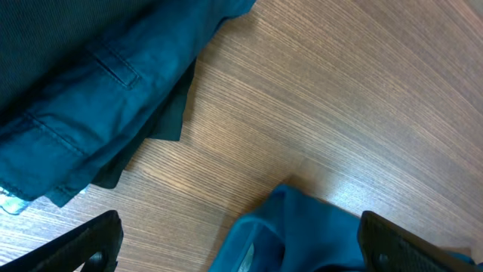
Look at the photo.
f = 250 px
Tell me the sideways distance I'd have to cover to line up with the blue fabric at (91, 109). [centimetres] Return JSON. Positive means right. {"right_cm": -10.1}
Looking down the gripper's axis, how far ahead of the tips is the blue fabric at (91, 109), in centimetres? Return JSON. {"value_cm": 8.5}
